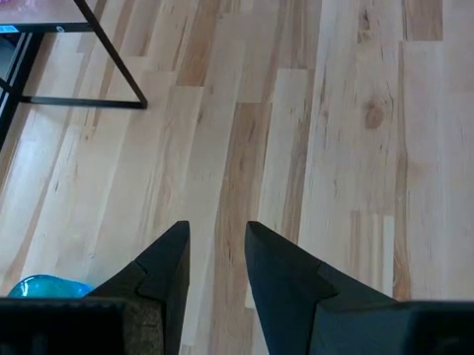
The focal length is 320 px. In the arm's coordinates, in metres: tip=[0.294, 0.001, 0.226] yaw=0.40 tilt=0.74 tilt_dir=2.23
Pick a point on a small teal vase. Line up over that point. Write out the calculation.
Small teal vase: at (39, 286)
Where the gripper would land: (257, 279)
Error right in the image ~ -0.188 m
Error up in the image ~ -0.008 m
Image right, in the arm's axes = (cos(yaw), sin(yaw)) = (cos(0.40), sin(0.40)) = (0.921, 0.389)
Image up, in the arm's axes = (-sin(yaw), cos(yaw)) = (-0.389, 0.921)
Move = error right * image right + error up * image up = -0.188 * (0.921, 0.389) + (-0.008) * (-0.389, 0.921) = (-0.170, -0.081) m
New position = tip + move = (0.294, 0.001) + (-0.170, -0.081) = (0.124, -0.080) m
Length of the move = sqrt((-0.170)**2 + (-0.081)**2) = 0.188 m
Lined up before moving (within 0.02 m)? 0.188 >= 0.02, so no
